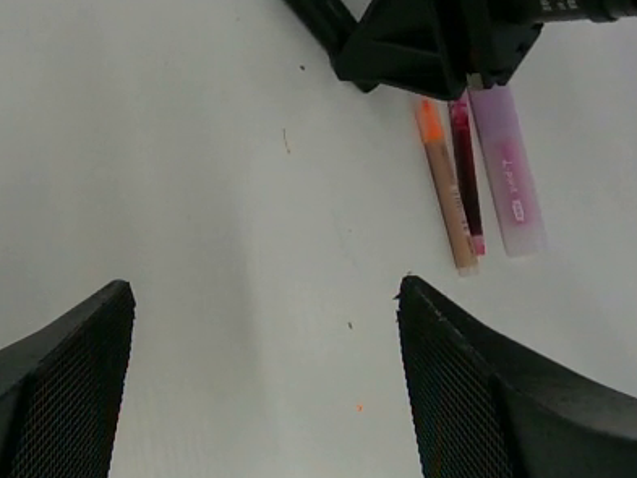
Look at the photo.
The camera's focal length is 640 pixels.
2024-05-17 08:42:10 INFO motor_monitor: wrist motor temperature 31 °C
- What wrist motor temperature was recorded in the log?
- The log recorded a wrist motor temperature of 31 °C.
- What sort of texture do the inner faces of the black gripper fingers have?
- A fine ridged or grid-like texture
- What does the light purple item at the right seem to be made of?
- It looks like translucent plastic.
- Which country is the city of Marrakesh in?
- Morocco
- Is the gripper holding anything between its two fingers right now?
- No, the space between the two fingers is empty.
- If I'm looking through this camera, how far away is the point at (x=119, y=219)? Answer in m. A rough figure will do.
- 0.27m
